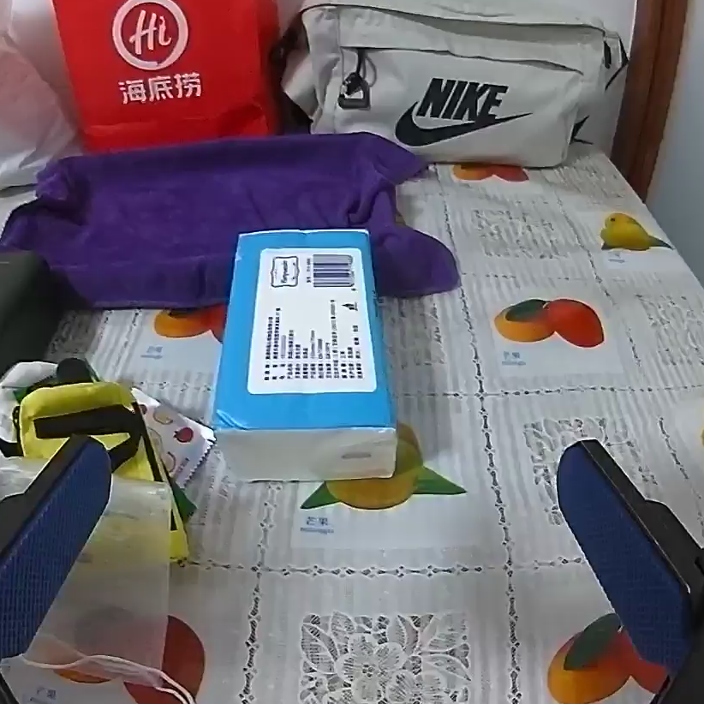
[request] Suppose a calibration error shifted a marker from the blue tissue pack to the grey Nike pouch. In which direction is the shift, left or right?
(1) left
(2) right
[reply] (2)
[request] Which would be harder to squeeze onto a nearly full shelf, the blue tissue pack or the grey Nike pouch?
(1) the blue tissue pack
(2) the grey Nike pouch
[reply] (2)
[request] Which item needs a wide doorway for the arm to carry it through, the blue tissue pack or the grey Nike pouch?
(1) the blue tissue pack
(2) the grey Nike pouch
[reply] (2)
[request] When passing the blue tissue pack over to the grey Nike pouch, does the object travel rightward in the photo?
(1) yes
(2) no
[reply] (1)
[request] If you crop this photo from the bottom edge upward, is the grey Nike pouch the last of the two to be cut away, compared with the blue tissue pack?
(1) no
(2) yes
[reply] (2)
[request] Is the red paper bag at (164, 10) less or more of a hazard to an arm working on the right side of the view than to one on the left?
(1) less
(2) more
[reply] (1)
